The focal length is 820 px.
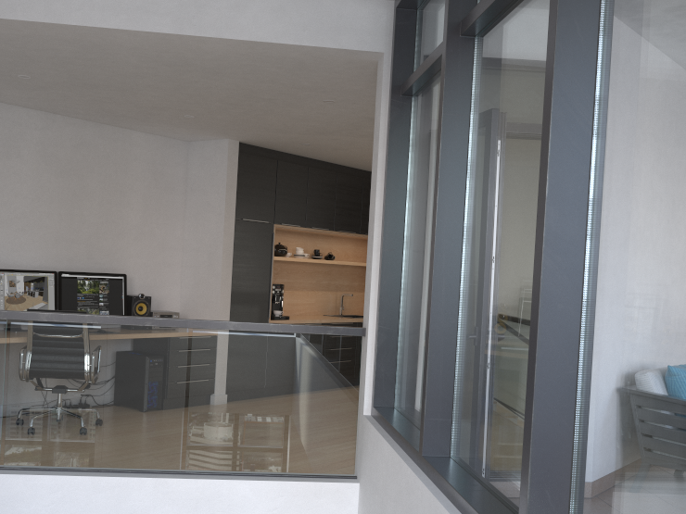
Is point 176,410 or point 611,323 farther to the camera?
point 176,410

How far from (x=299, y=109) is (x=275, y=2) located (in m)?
1.93

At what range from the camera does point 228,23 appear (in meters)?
4.67

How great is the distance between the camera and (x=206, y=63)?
17.3 feet

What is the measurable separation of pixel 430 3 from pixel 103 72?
2460 millimetres

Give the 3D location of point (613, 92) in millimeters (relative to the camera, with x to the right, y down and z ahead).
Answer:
(710, -433, 2187)

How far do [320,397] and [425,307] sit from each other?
1065mm

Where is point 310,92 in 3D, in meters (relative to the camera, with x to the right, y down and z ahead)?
(-0.24, -1.18, 5.95)

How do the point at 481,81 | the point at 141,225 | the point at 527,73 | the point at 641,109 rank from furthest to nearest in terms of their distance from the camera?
1. the point at 141,225
2. the point at 481,81
3. the point at 527,73
4. the point at 641,109

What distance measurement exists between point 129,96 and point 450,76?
3.67 meters

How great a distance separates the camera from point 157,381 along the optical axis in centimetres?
469

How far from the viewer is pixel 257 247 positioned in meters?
8.71

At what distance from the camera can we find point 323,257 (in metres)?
10.5

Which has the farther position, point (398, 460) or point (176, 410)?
point (176, 410)

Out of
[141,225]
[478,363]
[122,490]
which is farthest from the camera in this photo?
[141,225]

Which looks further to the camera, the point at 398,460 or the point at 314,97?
the point at 314,97

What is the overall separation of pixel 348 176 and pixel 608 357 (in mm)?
7942

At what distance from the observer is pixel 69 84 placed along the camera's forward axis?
242 inches

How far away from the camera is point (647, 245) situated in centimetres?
195

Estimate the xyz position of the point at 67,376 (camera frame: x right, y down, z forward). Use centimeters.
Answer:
(-157, 68, 463)

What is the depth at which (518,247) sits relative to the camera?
9.29 feet

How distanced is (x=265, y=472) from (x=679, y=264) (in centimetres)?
343

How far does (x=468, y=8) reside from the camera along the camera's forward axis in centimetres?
352
